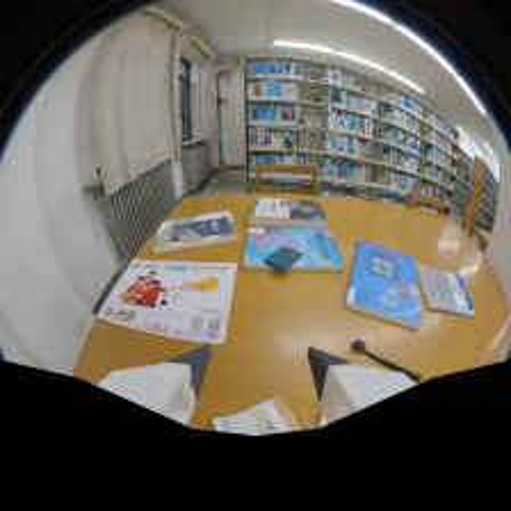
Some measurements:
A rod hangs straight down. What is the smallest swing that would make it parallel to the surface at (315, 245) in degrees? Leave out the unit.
89
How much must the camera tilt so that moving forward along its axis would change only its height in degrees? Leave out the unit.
53
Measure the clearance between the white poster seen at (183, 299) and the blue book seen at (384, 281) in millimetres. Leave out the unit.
239
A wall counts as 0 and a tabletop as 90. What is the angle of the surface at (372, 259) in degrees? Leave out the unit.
89
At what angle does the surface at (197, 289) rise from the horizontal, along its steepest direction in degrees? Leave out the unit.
2
